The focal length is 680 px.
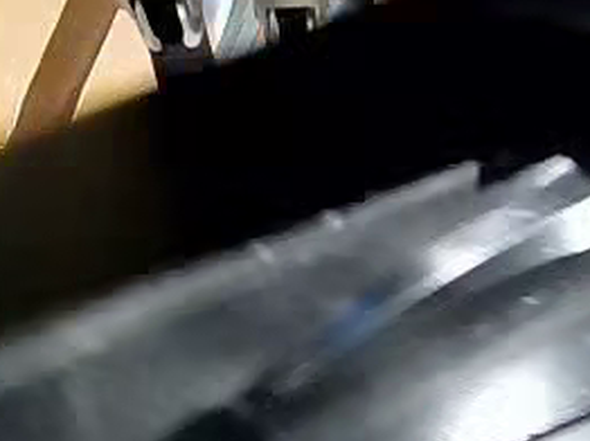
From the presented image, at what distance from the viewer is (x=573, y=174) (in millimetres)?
126

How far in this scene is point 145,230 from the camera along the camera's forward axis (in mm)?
90

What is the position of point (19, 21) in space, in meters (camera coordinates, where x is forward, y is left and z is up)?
(0.370, 0.133, 0.096)

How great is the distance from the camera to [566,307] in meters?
0.159

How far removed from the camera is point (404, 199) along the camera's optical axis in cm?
8.5

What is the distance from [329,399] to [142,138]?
0.312ft

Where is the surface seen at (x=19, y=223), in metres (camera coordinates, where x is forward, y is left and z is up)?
(0.097, 0.036, -0.001)

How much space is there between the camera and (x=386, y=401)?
167 mm

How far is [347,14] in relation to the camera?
0.308 ft

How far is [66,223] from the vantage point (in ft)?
0.311

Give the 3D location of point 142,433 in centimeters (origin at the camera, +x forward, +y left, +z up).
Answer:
(16.9, 3.7, -5.3)

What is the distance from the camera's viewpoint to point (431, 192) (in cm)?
8.5

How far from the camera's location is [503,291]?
16.1cm

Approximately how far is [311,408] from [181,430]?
1.30 inches
